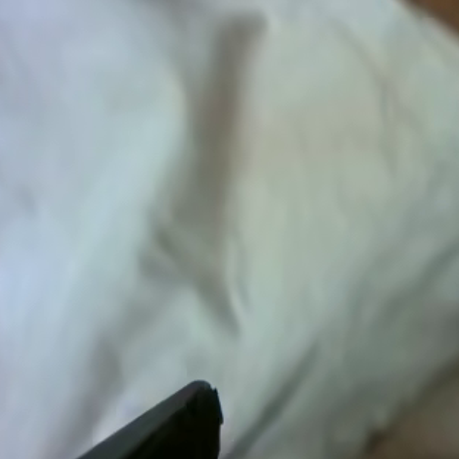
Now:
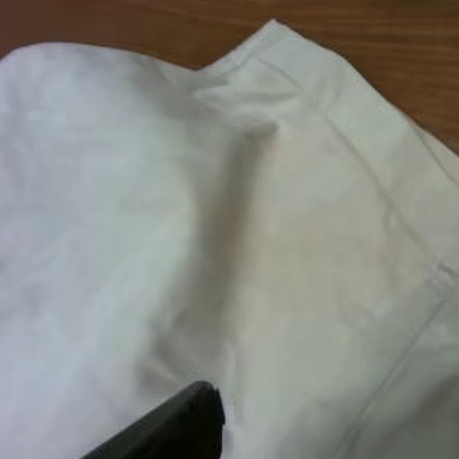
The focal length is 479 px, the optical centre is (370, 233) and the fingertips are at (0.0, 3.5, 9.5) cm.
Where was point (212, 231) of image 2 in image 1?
[204, 123]
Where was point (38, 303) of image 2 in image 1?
[34, 201]
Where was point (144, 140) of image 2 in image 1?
[127, 29]
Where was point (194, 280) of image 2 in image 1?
[189, 172]
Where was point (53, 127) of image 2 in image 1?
[27, 18]
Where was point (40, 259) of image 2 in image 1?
[30, 157]
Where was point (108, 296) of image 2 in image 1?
[103, 190]
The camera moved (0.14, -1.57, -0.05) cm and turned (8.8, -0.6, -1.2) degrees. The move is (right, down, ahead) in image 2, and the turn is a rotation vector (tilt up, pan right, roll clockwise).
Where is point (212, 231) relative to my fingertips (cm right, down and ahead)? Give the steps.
Match in image 1: (204, 123)
Lens distortion: small
Corrected for the turn = (204, 123) rotated by (-8.8, 0.6, 1.2) degrees = (215, 195)
Shift in y = 195 - 231 = -36 px
Pixels from centre = 195 - 233 = -38 px
Depth = (focal length * move down - pixels from centre * move ahead) / shift = (479 * (-1.57) - (-38) * (-0.05)) / (-36) = (-752.03 - 1.9) / (-36) = -753.93 / (-36) = 20.9 cm
Right of the camera = (x - centre x) * depth / focal length = (212 - 370) * 20.9 / 479 = -6.9 cm
Down from the camera = (y - centre y) * depth / focal length = (231 - 233) * 20.9 / 479 = -0.1 cm
Offset = (right, down, depth) - fingertips = (-6.9, -0.1, 20.9) - (0.0, 3.5, 9.5) = (-6.9, -3.6, 11.4) cm
If I closed now, would that point be between the fingertips? no
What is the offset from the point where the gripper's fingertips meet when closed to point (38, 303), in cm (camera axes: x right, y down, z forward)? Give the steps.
Match in image 1: (34, 201)
Lens distortion: small
Corrected for the turn = (34, 201) rotated by (-8.8, 0.6, 1.2) degrees = (41, 268)
Shift in y = 268 - 303 = -35 px
Pixels from centre = 268 - 233 = 35 px
Depth = (focal length * move down - pixels from centre * move ahead) / shift = (479 * (-1.57) - 35 * (-0.05)) / (-35) = (-752.03 - (-1.75)) / (-35) = -750.28 / (-35) = 21.4 cm
Right of the camera ~ -15.0 cm
Down from the camera ~ 3.2 cm
Offset = (right, down, depth) - fingertips = (-15.0, 3.2, 21.4) - (0.0, 3.5, 9.5) = (-15.0, -0.3, 11.9) cm
If I closed now, would that point be between the fingertips? no
